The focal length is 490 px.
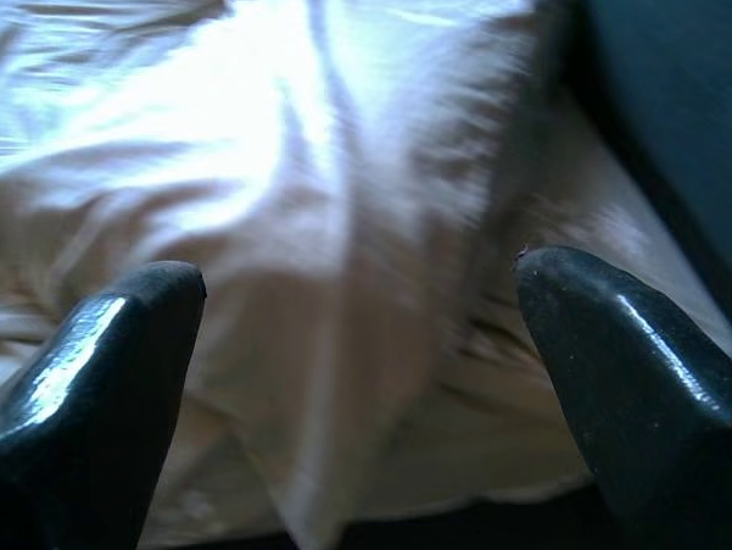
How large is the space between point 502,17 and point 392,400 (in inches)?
14.70

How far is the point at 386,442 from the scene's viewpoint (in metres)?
0.30

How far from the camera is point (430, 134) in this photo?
0.35 meters

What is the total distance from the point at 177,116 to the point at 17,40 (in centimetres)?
51.0

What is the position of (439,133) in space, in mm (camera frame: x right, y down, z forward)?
(52, -101, 351)

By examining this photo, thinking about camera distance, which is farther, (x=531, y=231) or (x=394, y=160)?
(x=531, y=231)

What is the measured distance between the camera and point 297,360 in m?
0.28

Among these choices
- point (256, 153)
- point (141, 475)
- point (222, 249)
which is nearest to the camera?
point (141, 475)

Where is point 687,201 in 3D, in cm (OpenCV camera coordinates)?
(28.6, -6.5, 43.9)

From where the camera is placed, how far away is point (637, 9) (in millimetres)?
479

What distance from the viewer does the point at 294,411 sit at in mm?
295

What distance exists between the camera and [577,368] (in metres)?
0.08

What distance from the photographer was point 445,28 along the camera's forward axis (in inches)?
17.96

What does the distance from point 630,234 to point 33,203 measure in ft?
1.65

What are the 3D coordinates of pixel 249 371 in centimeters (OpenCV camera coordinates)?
(-7.1, 5.8, 29.8)

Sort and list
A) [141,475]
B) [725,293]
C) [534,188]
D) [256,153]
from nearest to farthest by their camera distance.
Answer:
[141,475] → [256,153] → [725,293] → [534,188]

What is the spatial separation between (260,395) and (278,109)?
218 millimetres

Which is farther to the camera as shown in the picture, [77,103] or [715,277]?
[77,103]

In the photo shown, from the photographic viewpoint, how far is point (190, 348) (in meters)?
0.10

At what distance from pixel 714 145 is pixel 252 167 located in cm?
37.0

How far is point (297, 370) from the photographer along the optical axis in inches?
11.20

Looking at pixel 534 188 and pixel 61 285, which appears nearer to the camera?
pixel 61 285

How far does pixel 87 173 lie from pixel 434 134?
256mm
